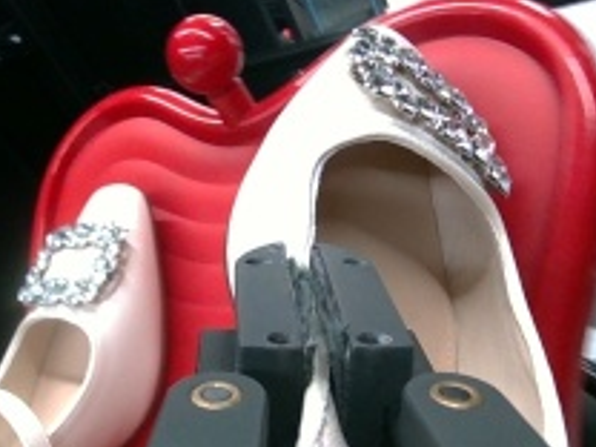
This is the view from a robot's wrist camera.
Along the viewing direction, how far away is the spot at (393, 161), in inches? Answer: 7.3 in.
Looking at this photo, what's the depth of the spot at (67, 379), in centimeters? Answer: 27.6 cm.
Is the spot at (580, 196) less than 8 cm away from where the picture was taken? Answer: No.
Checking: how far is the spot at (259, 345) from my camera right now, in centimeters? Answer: 8.1 cm.
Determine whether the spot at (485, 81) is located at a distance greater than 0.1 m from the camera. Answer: Yes.
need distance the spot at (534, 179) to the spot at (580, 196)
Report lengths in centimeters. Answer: 1.7 cm.
